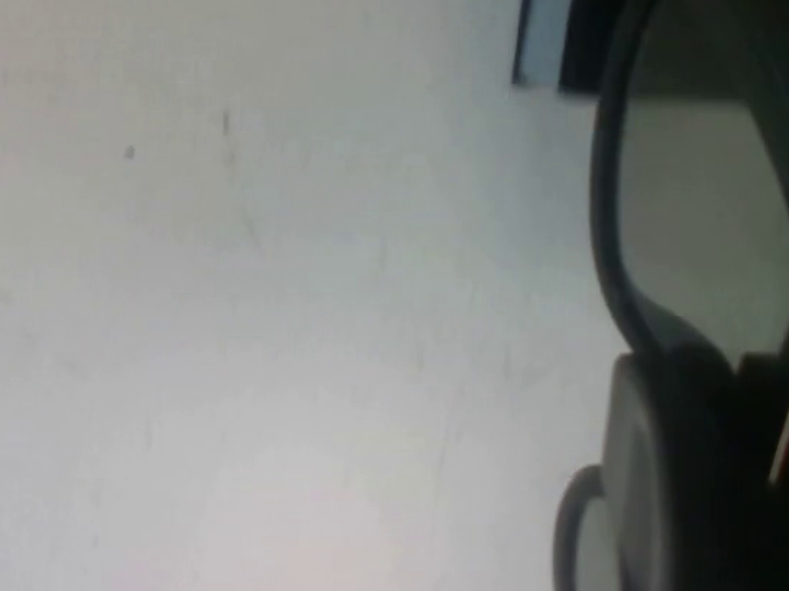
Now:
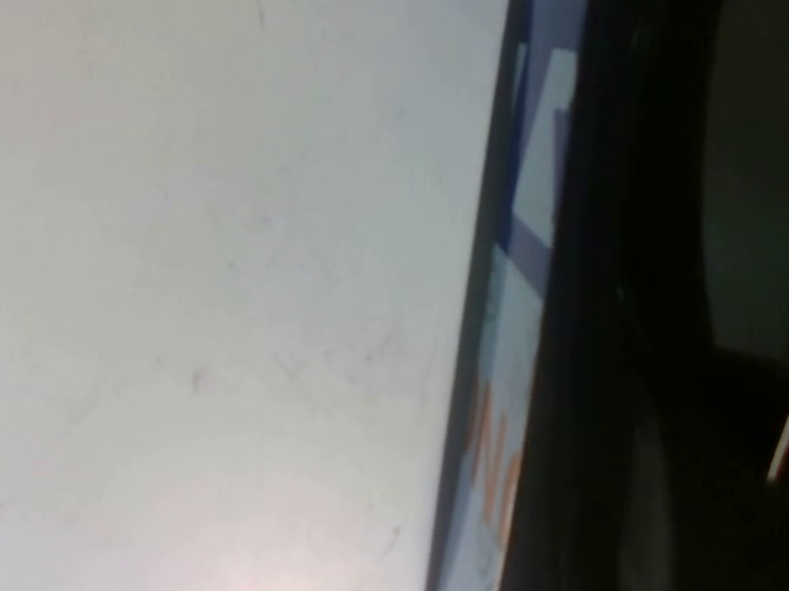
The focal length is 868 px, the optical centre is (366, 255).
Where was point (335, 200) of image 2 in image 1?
out of view
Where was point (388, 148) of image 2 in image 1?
out of view
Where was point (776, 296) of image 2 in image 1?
out of view
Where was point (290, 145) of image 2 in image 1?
out of view
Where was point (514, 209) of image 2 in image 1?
out of view
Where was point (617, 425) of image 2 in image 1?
on the gripper
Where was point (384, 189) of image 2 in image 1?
out of view
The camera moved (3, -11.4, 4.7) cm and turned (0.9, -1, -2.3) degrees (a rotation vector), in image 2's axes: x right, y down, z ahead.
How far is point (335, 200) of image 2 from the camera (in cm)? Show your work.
In image 1: out of view, so can't triangulate
Depth ≈ 14.4 cm
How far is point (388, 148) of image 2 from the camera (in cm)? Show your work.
In image 1: out of view, so can't triangulate
Depth ≈ 14.3 cm
